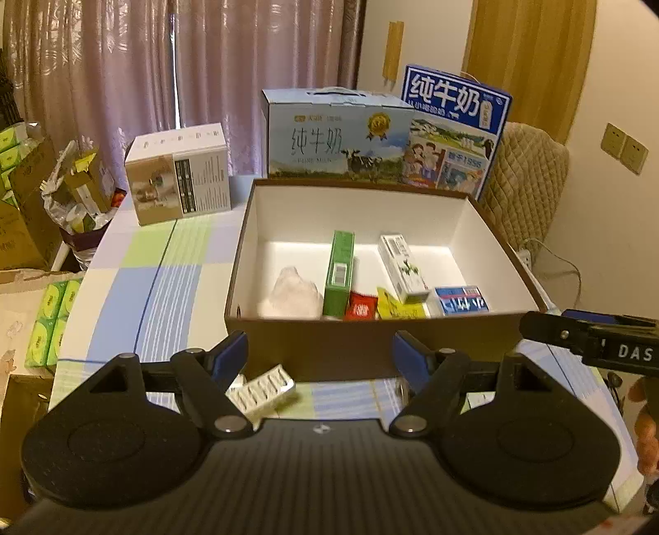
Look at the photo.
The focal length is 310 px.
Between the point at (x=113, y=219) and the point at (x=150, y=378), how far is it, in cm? 57.1
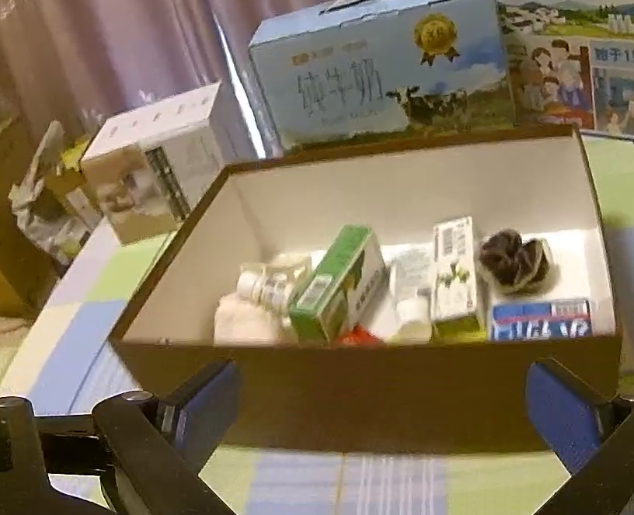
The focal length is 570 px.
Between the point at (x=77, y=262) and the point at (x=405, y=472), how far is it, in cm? 56.6
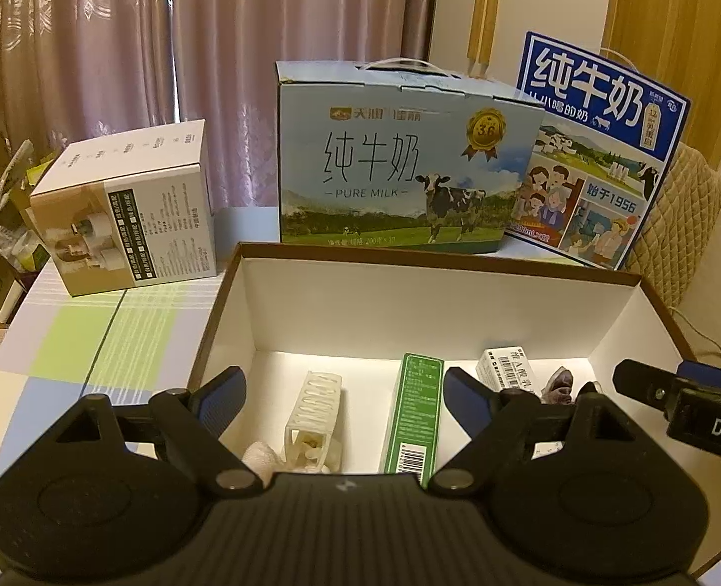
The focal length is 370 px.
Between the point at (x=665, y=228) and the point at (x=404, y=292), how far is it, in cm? 61.6
